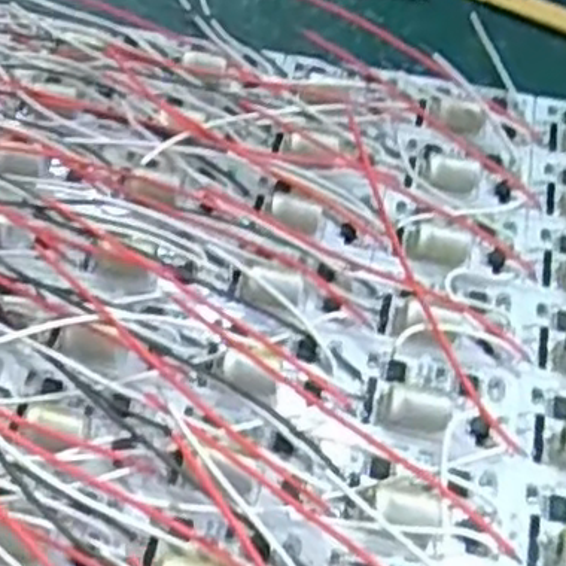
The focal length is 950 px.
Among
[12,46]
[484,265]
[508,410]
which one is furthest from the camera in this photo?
[12,46]

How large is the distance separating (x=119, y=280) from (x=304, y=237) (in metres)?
0.044

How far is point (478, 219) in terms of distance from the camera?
231 mm

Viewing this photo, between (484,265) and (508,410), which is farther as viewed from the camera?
(484,265)

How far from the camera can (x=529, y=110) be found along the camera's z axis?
0.850 feet

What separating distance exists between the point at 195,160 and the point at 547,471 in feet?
0.349

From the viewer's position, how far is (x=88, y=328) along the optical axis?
0.200 metres

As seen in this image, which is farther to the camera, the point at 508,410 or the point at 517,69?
the point at 517,69

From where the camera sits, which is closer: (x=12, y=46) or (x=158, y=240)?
(x=158, y=240)

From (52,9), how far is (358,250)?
0.370 feet

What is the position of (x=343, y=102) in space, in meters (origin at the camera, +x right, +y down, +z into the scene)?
(0.016, -0.048, 0.250)

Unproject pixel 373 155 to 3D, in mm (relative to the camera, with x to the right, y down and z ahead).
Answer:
(23, -33, 242)

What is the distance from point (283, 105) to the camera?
24.9 cm

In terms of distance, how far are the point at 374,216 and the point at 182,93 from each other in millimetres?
61

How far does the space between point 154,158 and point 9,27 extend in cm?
6.4

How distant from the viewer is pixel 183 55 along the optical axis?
256 millimetres

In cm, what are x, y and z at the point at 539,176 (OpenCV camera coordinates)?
(6.6, -2.7, 24.5)

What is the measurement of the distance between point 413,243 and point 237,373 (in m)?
0.055

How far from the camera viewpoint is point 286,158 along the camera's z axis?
0.235m

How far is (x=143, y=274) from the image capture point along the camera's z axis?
0.215 m

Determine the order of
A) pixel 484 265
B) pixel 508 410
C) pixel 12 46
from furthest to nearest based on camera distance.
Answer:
pixel 12 46, pixel 484 265, pixel 508 410

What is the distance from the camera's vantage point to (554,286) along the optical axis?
224 mm

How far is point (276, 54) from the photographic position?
0.873 feet
